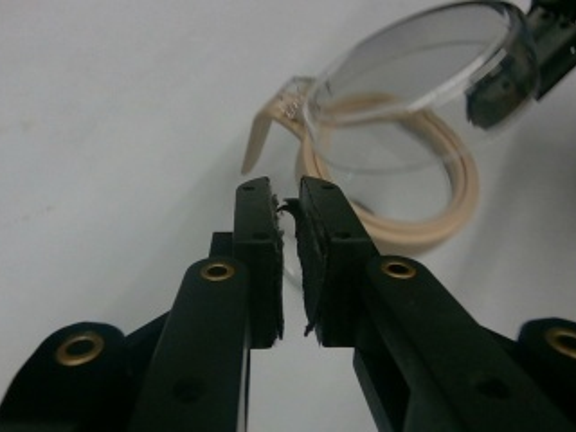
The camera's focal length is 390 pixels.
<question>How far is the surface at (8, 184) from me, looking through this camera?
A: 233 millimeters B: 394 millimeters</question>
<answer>A: 233 millimeters</answer>
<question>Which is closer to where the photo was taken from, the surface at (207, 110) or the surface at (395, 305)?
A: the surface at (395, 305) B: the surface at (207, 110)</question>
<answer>A: the surface at (395, 305)</answer>
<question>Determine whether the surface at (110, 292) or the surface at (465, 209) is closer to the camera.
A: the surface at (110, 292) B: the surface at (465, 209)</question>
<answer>B: the surface at (465, 209)</answer>
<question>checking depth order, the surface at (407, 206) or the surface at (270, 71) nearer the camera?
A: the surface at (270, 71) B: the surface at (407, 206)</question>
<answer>B: the surface at (407, 206)</answer>
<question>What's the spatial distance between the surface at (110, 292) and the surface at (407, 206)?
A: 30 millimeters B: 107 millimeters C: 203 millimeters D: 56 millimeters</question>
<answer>C: 203 millimeters</answer>
